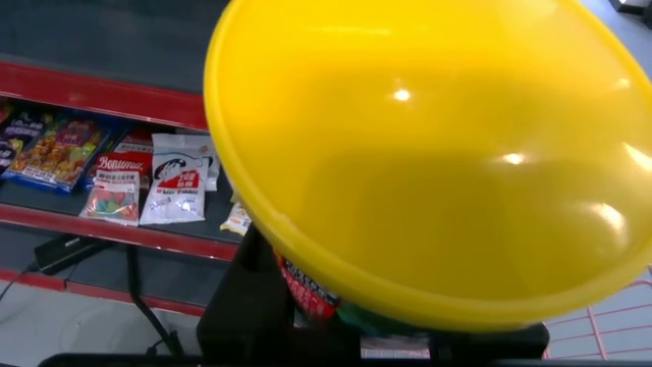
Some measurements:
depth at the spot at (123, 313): 1069 millimetres
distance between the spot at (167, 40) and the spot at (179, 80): 91 millimetres
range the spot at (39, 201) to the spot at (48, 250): 420 millimetres
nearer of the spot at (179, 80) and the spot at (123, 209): the spot at (179, 80)
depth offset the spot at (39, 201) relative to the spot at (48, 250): -308 millimetres
